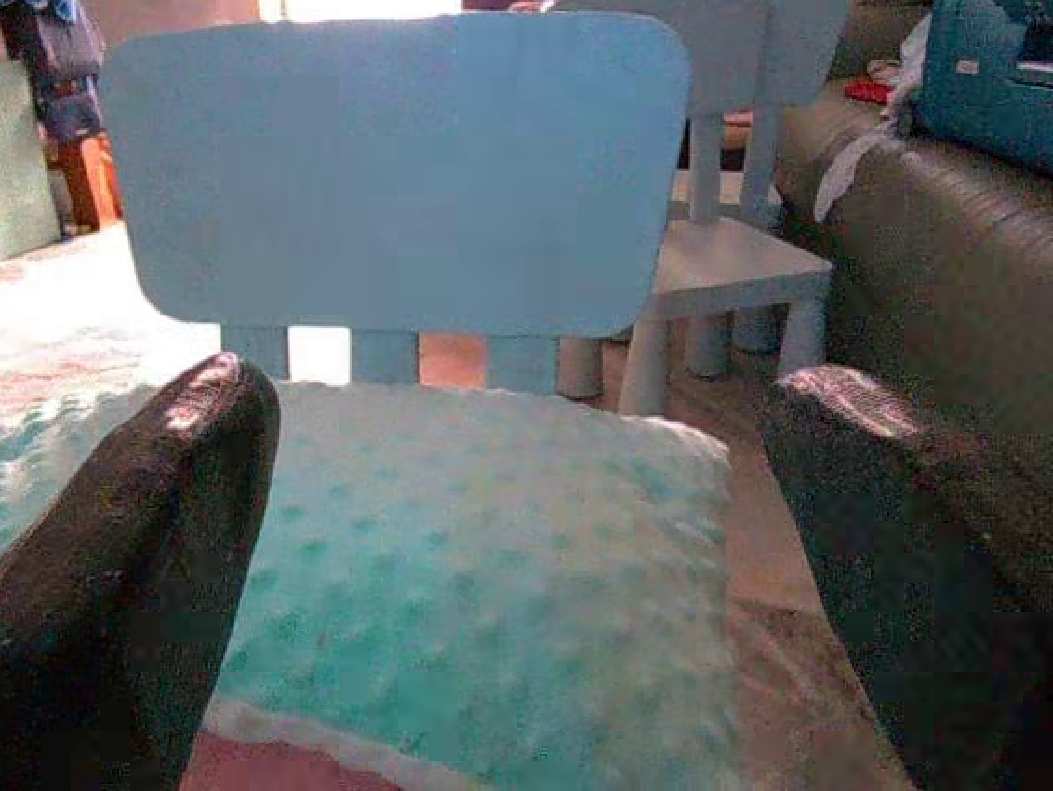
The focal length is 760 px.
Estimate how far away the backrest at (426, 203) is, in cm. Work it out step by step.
Actual size ≈ 35.6 cm
Edge pixels: (125, 208), (666, 200)
Size in pixels = √((666 - 125)² + (208 - 200)²) = 541 px
Depth = focal length · actual size / size in pixels = 760 · 35.6 / 541 = 50.0 cm
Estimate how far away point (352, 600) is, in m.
0.267
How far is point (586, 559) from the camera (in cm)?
28.1
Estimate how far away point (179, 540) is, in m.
0.068
